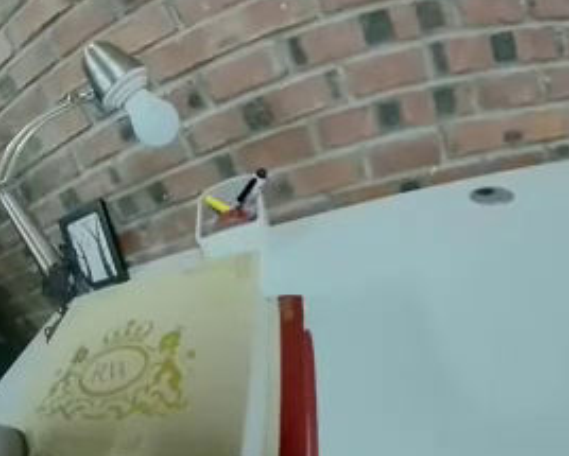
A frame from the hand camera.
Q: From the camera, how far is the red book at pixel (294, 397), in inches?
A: 6.6 in
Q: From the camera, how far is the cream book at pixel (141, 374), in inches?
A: 4.3 in
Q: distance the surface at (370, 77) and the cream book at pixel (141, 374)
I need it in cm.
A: 46.7 cm
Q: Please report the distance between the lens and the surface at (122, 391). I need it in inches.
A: 4.1 in
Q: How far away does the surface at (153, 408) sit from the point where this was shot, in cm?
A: 9.8 cm
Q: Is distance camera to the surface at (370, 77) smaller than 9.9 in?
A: no
